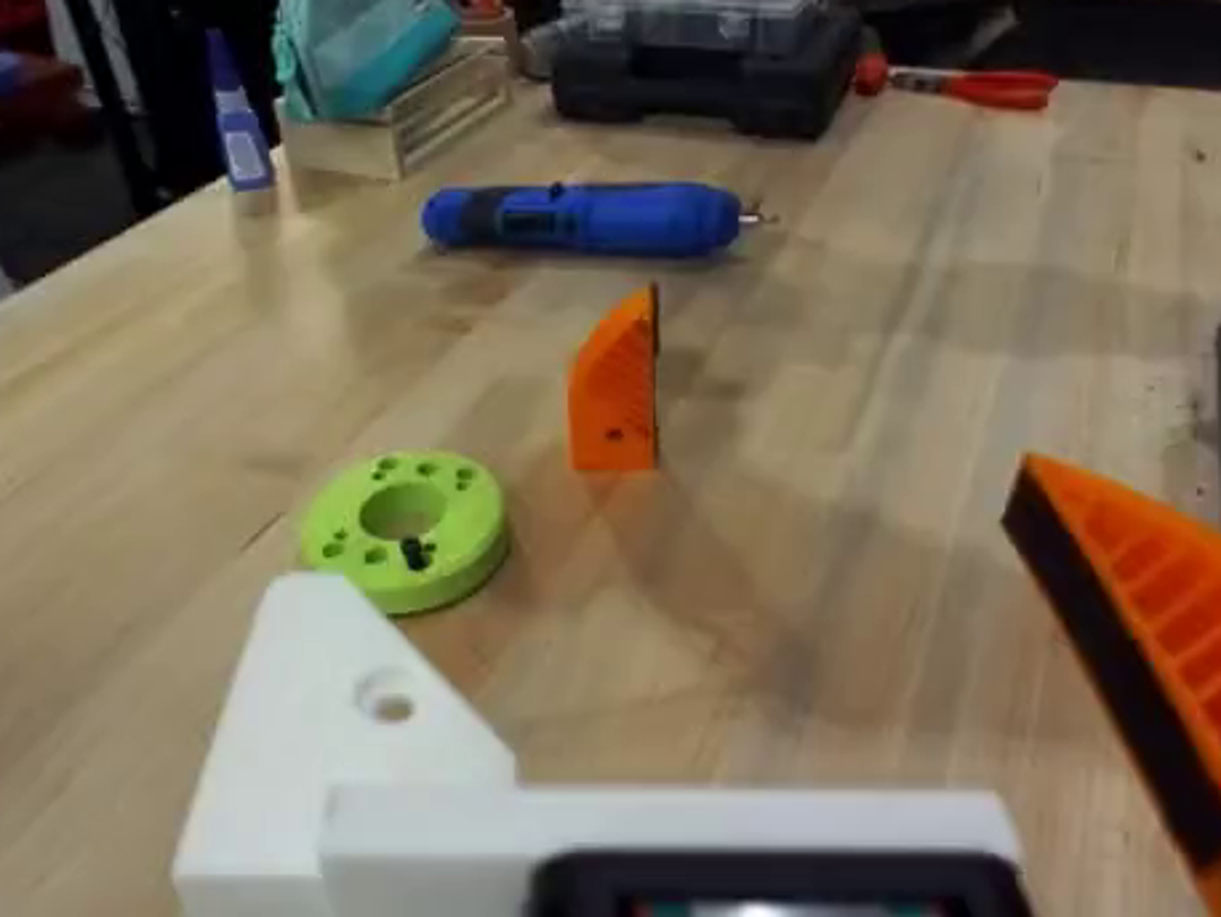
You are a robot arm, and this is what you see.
I'm curious how wide the green disc is. [metres] Format: JSON

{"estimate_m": 0.085}

What's the range from the camera to the green disc, in metres? Format: JSON

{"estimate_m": 0.391}

